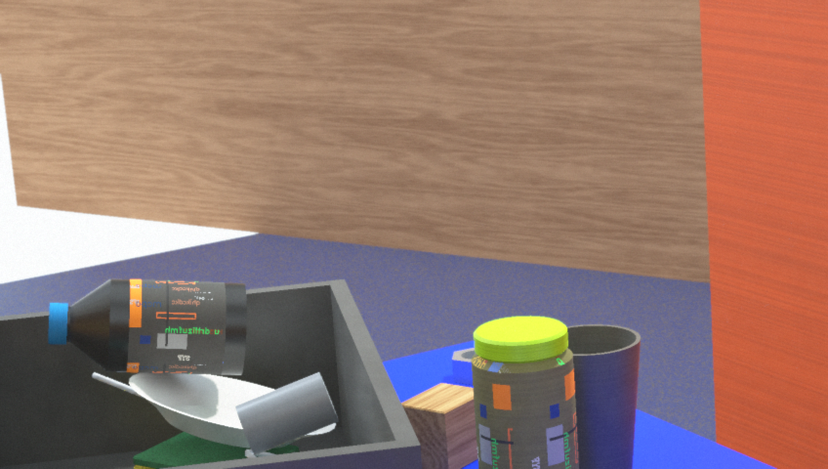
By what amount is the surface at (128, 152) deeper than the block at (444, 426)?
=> By about 16.8ft.
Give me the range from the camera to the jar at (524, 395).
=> Somewhere near 4.2ft.
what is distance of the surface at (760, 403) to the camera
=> 6.1ft from the camera.
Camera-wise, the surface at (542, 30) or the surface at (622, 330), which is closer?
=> The surface at (622, 330).
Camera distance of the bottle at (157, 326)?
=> 4.6ft.
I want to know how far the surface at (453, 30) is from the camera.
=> Around 18.4ft.
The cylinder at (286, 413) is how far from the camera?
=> Estimated at 4.2ft.
